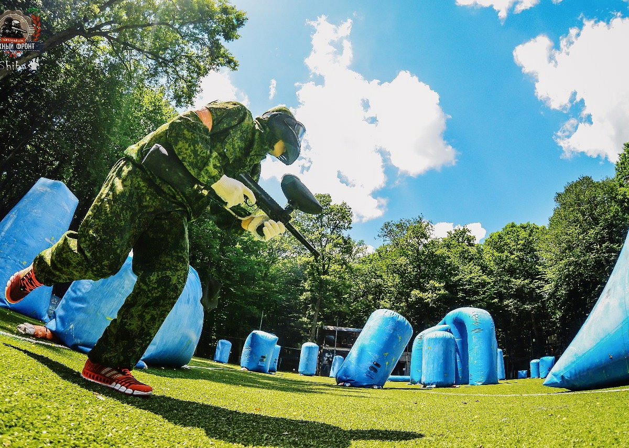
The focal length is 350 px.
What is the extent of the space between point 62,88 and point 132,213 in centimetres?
1742

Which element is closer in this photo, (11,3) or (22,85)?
(11,3)

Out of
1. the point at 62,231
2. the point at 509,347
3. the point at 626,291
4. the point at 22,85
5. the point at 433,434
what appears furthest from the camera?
the point at 509,347

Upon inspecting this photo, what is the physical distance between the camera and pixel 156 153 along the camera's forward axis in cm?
231

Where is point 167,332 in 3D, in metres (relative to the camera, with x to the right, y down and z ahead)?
(-2.28, 1.69, 5.39)

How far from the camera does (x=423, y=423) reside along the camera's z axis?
2676 mm

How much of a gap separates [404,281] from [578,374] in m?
28.0

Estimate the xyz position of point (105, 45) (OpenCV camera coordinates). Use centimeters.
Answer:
(-962, -820, 1591)

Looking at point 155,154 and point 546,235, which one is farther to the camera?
point 546,235

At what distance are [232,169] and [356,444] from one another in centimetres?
215

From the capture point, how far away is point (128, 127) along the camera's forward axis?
17438 millimetres

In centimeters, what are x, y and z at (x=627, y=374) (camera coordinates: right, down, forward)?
(466, 224, 516)

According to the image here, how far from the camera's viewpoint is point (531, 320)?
31.3 m

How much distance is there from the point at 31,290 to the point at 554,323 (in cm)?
3691

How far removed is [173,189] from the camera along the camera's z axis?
252 centimetres

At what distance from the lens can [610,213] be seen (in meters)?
24.0

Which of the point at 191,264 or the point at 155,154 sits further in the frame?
the point at 191,264

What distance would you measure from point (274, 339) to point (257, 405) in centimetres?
1302

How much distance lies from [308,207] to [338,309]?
102 ft

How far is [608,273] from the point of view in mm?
22406

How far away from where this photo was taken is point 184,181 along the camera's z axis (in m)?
2.44

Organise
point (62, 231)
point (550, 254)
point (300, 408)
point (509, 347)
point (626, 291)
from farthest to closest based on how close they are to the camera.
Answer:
point (509, 347), point (550, 254), point (62, 231), point (626, 291), point (300, 408)

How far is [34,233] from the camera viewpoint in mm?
6750
